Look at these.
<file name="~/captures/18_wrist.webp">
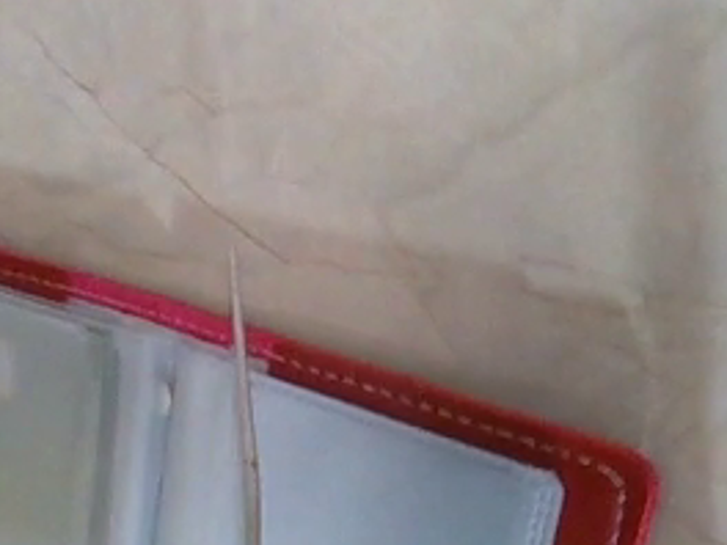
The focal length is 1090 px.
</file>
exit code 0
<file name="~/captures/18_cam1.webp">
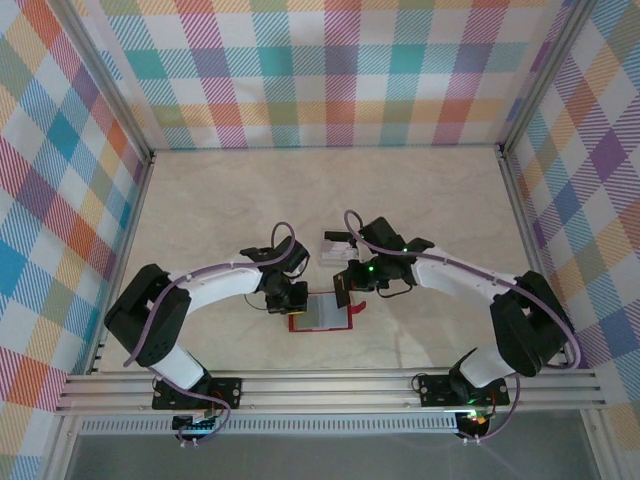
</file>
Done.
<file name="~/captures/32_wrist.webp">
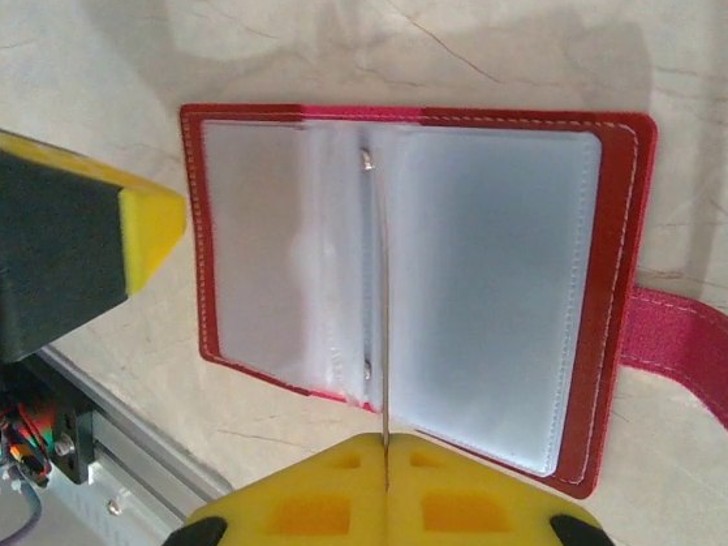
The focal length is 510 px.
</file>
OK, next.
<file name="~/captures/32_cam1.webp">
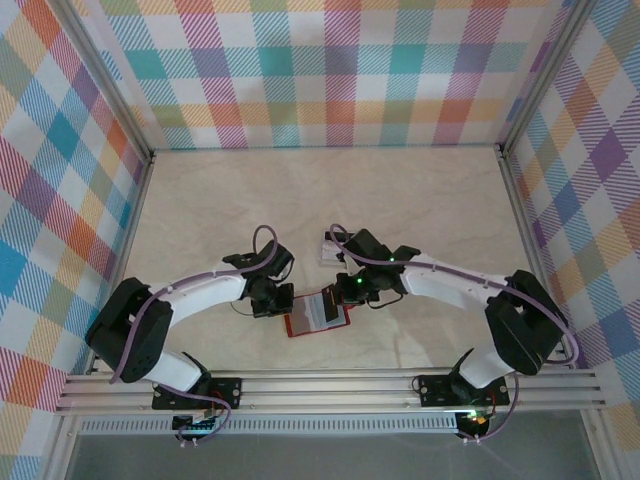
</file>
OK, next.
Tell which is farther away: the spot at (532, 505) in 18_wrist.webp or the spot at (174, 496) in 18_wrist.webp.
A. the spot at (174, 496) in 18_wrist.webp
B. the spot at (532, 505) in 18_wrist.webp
A. the spot at (174, 496) in 18_wrist.webp
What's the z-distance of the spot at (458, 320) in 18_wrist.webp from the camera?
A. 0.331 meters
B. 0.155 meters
B. 0.155 meters
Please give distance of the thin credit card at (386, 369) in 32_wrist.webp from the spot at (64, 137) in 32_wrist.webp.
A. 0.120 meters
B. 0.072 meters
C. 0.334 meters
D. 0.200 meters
D. 0.200 meters
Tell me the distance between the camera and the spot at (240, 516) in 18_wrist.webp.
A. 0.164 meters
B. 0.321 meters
A. 0.164 meters
